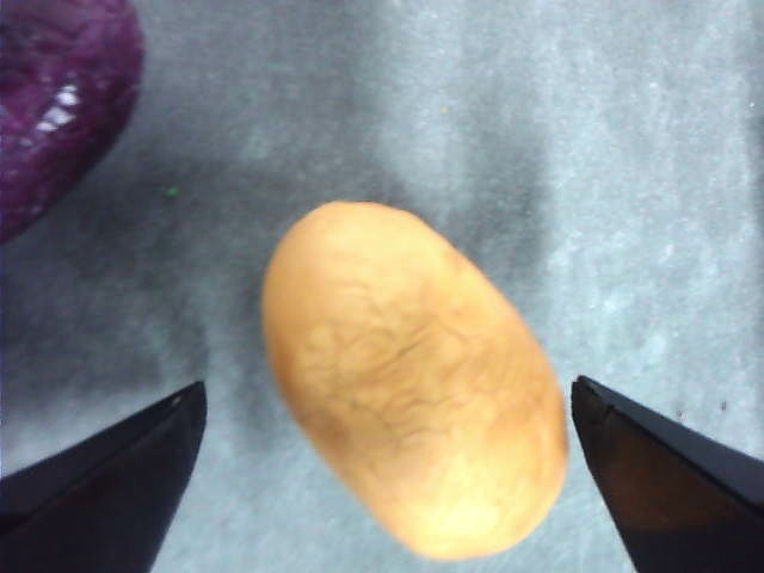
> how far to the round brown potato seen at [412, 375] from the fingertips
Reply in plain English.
Distance from the claw tips to the round brown potato seen at [412, 375] is estimated at 26 mm.
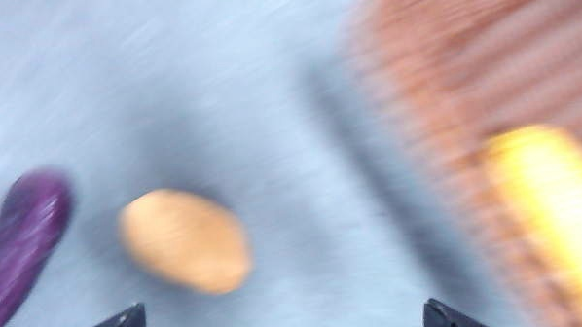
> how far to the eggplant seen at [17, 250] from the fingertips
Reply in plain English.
Distance from the claw tips to the eggplant seen at [17, 250] is estimated at 235 mm.
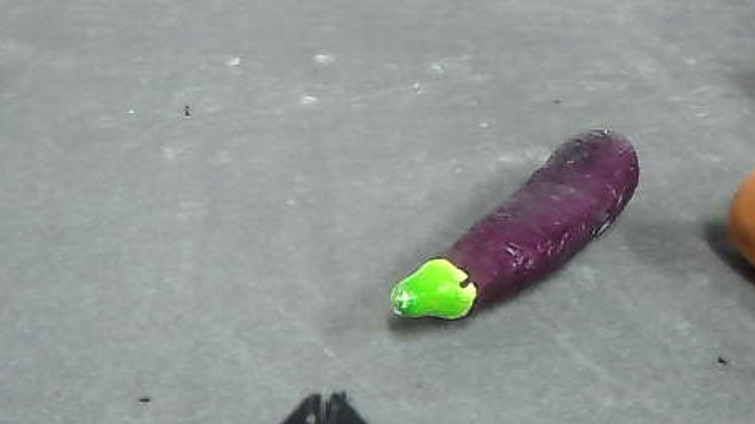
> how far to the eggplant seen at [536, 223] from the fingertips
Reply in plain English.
Distance from the claw tips to the eggplant seen at [536, 223] is estimated at 207 mm.
